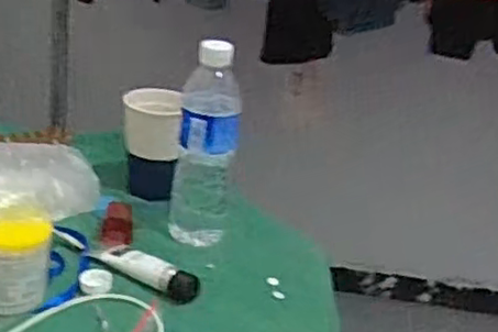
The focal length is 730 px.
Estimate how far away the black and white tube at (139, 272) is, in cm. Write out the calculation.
Endpoints: (95, 250), (194, 299)
Physical size ~ 11.0 cm
Size in the image = sqrt((194 - 95)**2 + (299 - 250)**2) = 110 px
Depth = focal length * physical size / size in the image = 730 * 11.0 / 110 = 73.0 cm
